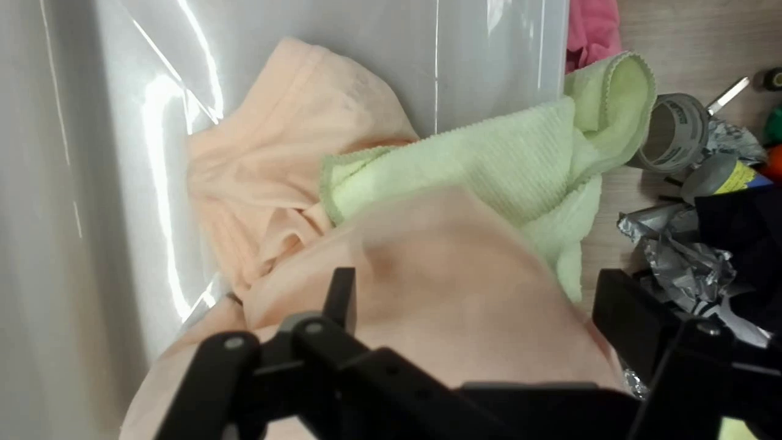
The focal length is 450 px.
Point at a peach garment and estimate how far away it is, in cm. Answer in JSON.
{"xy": [319, 110], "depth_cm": 23.5}
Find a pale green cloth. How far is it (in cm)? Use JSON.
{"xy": [530, 156], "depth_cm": 18.0}
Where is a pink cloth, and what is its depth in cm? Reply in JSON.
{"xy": [593, 26], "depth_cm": 48.6}
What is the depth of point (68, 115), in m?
0.250
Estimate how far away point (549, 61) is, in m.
0.175
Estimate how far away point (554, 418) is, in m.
0.087
